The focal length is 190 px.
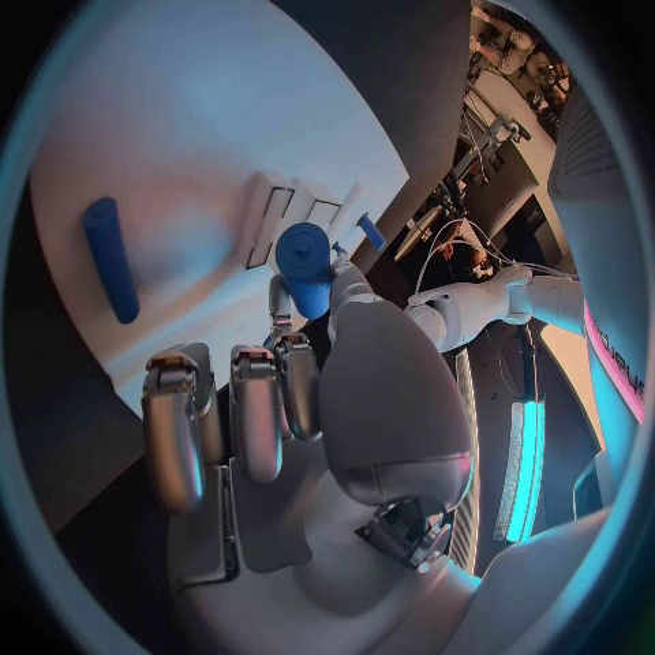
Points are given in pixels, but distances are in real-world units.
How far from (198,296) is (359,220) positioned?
0.661ft

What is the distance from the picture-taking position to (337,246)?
225 millimetres

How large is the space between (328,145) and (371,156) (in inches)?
2.71

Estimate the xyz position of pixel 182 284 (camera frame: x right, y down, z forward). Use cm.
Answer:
(-9.1, -2.2, 9.8)

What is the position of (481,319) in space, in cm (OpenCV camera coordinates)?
(34.1, -1.1, 31.0)

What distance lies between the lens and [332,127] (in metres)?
0.10

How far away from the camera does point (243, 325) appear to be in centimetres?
21.4

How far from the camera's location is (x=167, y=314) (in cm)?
10.2

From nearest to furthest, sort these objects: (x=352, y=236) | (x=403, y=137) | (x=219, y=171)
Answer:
1. (x=219, y=171)
2. (x=403, y=137)
3. (x=352, y=236)

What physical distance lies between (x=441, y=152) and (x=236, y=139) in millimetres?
432

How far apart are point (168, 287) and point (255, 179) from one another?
75 millimetres

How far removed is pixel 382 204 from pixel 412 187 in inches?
5.95

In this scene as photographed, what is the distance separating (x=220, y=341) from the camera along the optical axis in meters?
0.20

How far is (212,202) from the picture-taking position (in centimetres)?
7.9

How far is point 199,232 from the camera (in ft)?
0.28

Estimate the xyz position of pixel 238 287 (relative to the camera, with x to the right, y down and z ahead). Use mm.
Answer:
(-75, -28, 153)

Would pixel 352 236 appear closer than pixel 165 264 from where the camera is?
No

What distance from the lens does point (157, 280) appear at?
80 millimetres

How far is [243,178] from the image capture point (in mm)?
83

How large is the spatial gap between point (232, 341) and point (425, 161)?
1.349 feet

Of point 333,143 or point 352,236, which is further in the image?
point 352,236

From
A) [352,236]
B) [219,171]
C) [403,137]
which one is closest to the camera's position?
[219,171]

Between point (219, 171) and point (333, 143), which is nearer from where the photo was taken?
point (219, 171)
